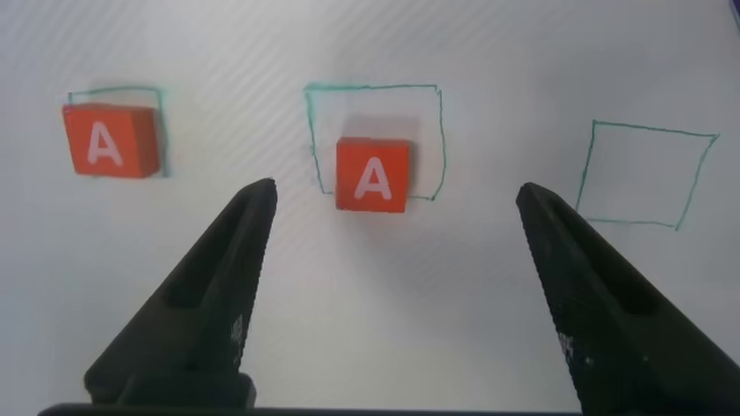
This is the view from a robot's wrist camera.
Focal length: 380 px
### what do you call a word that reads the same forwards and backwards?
a palindrome

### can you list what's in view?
there are two red-orange blocks with a white letter a, three hand-drawn green squares, and two dark gripper fingers.

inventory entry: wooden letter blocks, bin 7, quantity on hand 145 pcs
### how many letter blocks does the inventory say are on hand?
the inventory lists 145 pcs on hand.

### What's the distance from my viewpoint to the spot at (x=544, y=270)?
10.9cm

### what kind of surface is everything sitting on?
it's a plain, pale whitish-grey surface with some green lines drawn on it.

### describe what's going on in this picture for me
a gripper with two dark fingers is over a pale surface where three squares have been drawn in green. the left and middle squares each have a red-orange block marked with a white a, while the right one is empty.

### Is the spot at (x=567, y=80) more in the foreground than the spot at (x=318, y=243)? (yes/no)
yes

